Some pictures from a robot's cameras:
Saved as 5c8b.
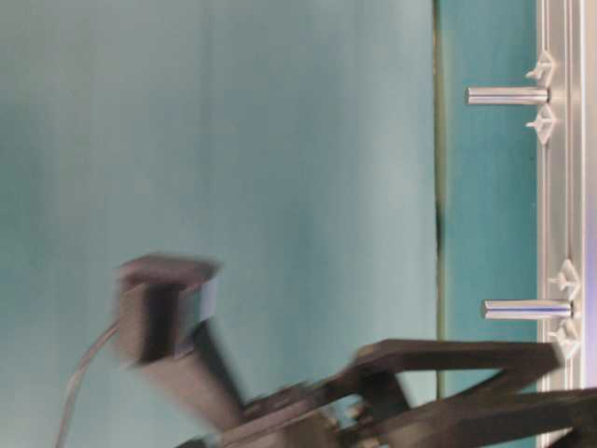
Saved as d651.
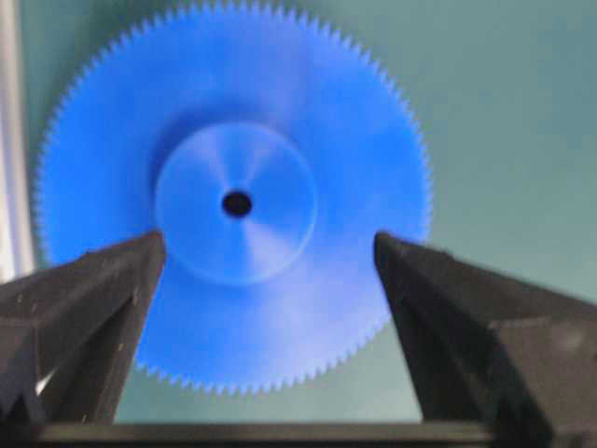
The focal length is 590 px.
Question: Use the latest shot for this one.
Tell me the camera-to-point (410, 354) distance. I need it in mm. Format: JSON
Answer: {"value_mm": 138}

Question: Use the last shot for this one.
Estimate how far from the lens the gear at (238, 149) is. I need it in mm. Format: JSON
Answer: {"value_mm": 215}

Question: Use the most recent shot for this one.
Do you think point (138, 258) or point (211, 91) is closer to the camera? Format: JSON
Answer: {"value": "point (138, 258)"}

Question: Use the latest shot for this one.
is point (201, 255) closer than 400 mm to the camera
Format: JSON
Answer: {"value": true}

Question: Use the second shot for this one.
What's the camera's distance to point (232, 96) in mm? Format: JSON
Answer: {"value_mm": 219}

